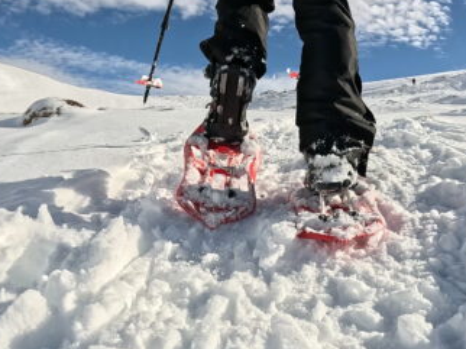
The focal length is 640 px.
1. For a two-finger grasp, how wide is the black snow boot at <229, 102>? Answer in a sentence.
The span of the black snow boot at <229, 102> from edge to edge is 0.11 metres.
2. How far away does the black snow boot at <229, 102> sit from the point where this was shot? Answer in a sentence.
Relative to the camera, the black snow boot at <229, 102> sits at a depth of 1.77 metres.
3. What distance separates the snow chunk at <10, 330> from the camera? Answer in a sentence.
The range from the camera to the snow chunk at <10, 330> is 1.20 metres.
